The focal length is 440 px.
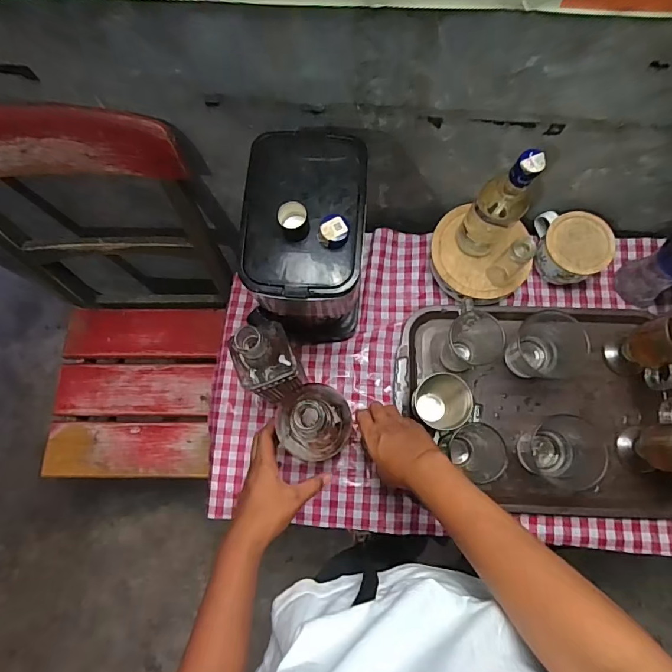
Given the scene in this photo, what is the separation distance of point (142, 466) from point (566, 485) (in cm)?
77.5

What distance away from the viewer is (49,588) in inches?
48.13

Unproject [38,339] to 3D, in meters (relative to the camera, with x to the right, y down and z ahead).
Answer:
(-0.957, 0.010, 1.419)

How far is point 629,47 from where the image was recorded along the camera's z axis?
0.425 meters

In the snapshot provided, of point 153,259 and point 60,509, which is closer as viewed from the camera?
point 153,259

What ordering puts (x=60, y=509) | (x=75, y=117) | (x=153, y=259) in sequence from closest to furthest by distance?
(x=75, y=117) → (x=153, y=259) → (x=60, y=509)

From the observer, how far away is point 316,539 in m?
1.253

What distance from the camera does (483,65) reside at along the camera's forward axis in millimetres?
457

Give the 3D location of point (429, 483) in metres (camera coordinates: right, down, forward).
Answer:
(0.099, 0.156, 0.466)

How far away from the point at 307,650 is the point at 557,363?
1.713ft

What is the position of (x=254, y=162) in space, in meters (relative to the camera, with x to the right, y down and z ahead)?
(-0.093, -0.198, 0.502)

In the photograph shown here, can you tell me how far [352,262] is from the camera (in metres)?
0.473

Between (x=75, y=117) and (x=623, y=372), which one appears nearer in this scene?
(x=75, y=117)

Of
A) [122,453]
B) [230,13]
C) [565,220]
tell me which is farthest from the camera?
[122,453]

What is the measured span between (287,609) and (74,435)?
2.182ft

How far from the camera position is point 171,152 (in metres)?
0.596

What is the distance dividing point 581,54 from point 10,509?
1.708 meters

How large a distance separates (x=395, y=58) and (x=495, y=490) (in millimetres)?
575

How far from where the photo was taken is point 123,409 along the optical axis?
0.955m

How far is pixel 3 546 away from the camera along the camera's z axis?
1312 millimetres

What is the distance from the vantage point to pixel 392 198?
2.344 ft

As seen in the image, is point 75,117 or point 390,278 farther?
point 390,278

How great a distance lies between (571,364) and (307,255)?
1.509ft
